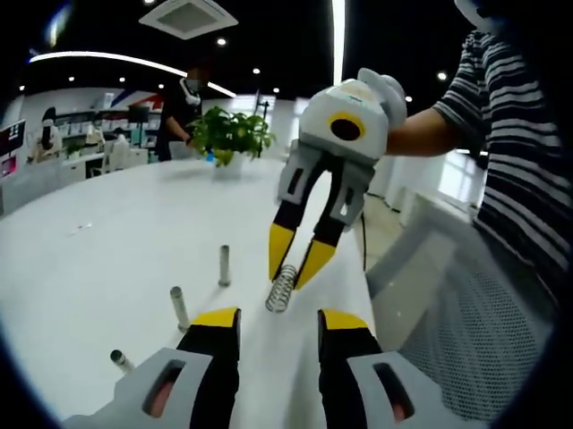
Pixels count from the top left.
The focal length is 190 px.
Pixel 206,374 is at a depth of 4.6 centimetres.
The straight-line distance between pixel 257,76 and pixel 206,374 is 517.2 centimetres.
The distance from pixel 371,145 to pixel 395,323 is 25.2 centimetres.
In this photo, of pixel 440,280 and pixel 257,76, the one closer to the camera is pixel 440,280.
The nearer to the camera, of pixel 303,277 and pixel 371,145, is pixel 371,145.
